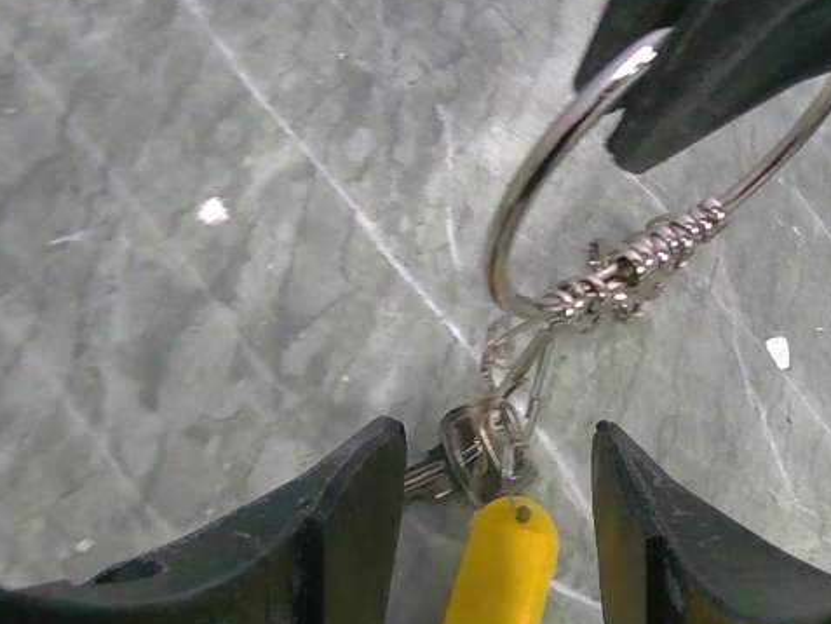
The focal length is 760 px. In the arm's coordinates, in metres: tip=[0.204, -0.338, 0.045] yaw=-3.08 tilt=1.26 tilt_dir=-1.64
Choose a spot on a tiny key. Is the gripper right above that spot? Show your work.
Tiny key: at (439, 474)
Where the gripper would land: (453, 458)
Gap right in the image ≈ -0.002 m
Gap up in the image ≈ -0.004 m
Image right, in the arm's axes = (cos(yaw), sin(yaw)) = (cos(-3.08), sin(-3.08)) = (-0.998, -0.062)
Image up, in the arm's axes = (-sin(yaw), cos(yaw)) = (0.062, -0.998)
Move = gap right × image right + gap up × image up = -0.002 × (-0.998, -0.062) + (-0.004) × (0.062, -0.998) = (0.002, 0.004) m
Target = tip + move = (0.204, -0.338) + (0.002, 0.004) = (0.206, -0.334) m
Distance to move = √(0.002² + 0.004²) = 0.004 m
Lined up (within 0.02 m)? 0.004 < 0.02, so yes
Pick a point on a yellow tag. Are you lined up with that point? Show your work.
Yellow tag: at (493, 605)
Where the gripper would land: (453, 458)
Gap right in the image ≈ 0.007 m
Gap up in the image ≈ -0.032 m
Image right, in the arm's axes = (cos(yaw), sin(yaw)) = (cos(-3.08), sin(-3.08)) = (-0.998, -0.062)
Image up, in the arm's axes = (-sin(yaw), cos(yaw)) = (0.062, -0.998)
Move = gap right × image right + gap up × image up = 0.007 × (-0.998, -0.062) + (-0.032) × (0.062, -0.998) = (-0.009, 0.032) m
Target = tip + move = (0.204, -0.338) + (-0.009, 0.032) = (0.195, -0.306) m
Distance to move = √((-0.009)² + 0.032²) = 0.033 m
Lined up (within 0.02 m)? 0.033 ≥ 0.02, so no
